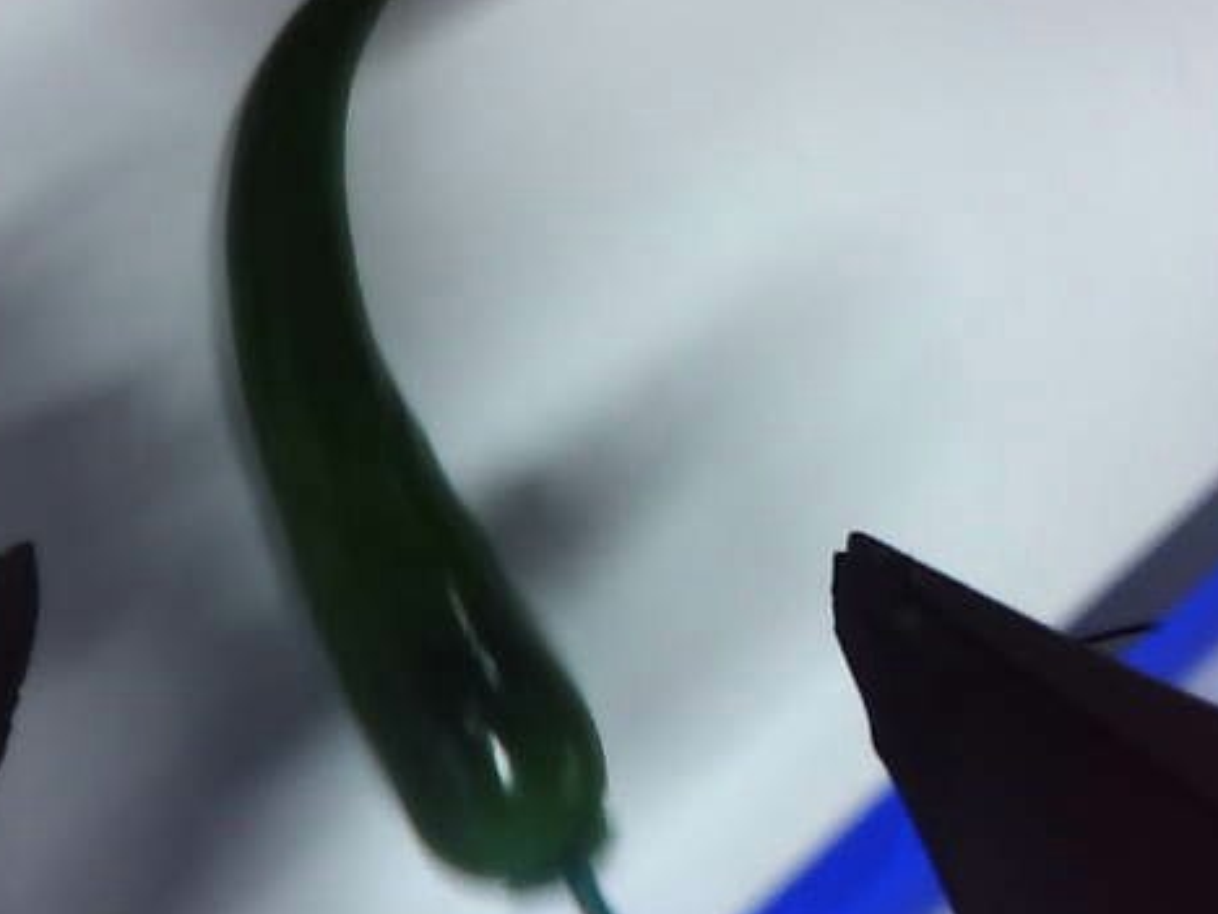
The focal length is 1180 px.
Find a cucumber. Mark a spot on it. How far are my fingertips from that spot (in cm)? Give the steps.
Where the fingertips would meet: pixel (440, 579), depth ≈ 13.3 cm
Cucumber: pixel (373, 470), depth ≈ 17.8 cm
Ahead = object depth − fingertip depth = 17.8 − 13.3 = 4.5 cm
Right of the fingertips ≈ -1.0 cm
Down from the fingertips ≈ -0.7 cm
Straight-line distance = √(ahead² + right² + down²) = √(4.5² + (-1.0)² + (-0.7)²) = 4.7 cm
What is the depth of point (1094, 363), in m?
0.236
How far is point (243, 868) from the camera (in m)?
0.207
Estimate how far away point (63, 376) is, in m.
0.212
